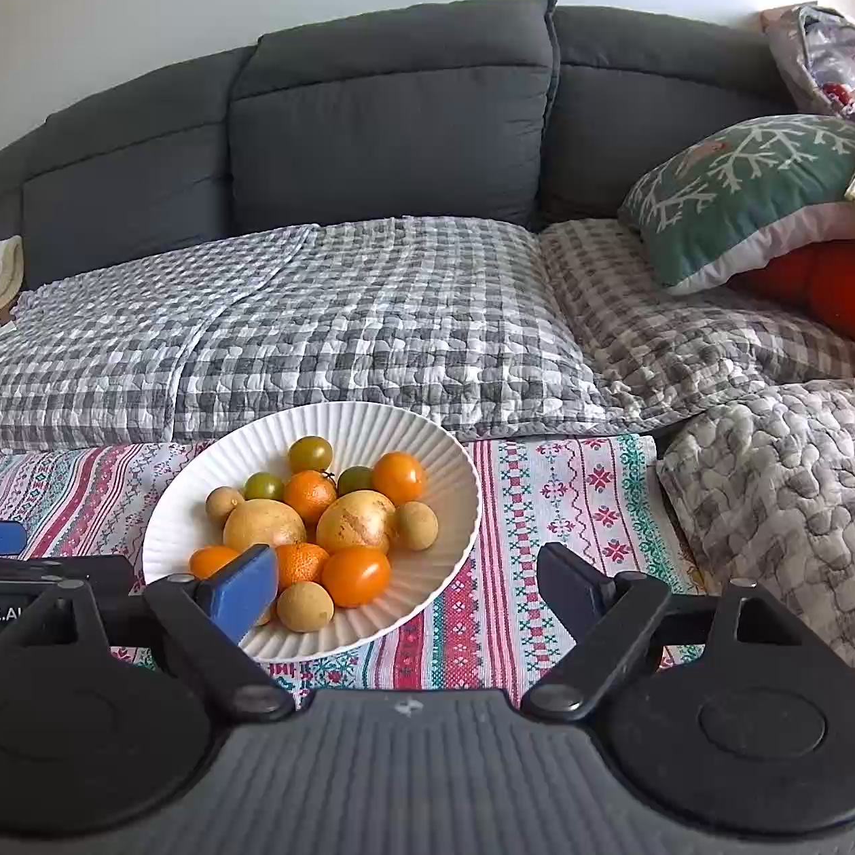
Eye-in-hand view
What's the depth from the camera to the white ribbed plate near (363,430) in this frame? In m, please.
0.365 m
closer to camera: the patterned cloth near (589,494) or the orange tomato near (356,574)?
the orange tomato
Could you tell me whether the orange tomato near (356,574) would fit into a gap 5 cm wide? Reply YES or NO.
YES
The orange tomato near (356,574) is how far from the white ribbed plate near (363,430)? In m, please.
0.138 m
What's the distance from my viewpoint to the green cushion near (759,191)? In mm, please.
321 mm
